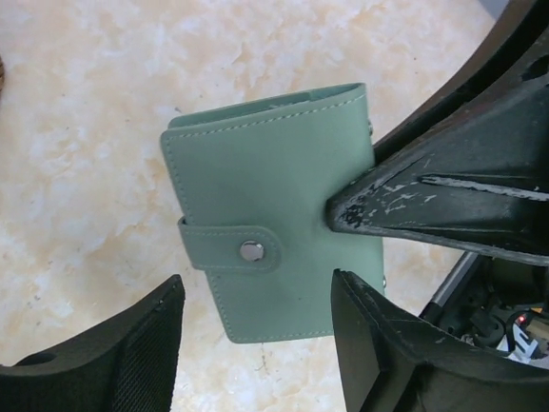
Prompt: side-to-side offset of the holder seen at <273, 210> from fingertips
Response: 0.4cm right

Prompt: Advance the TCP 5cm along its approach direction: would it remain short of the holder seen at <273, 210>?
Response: no

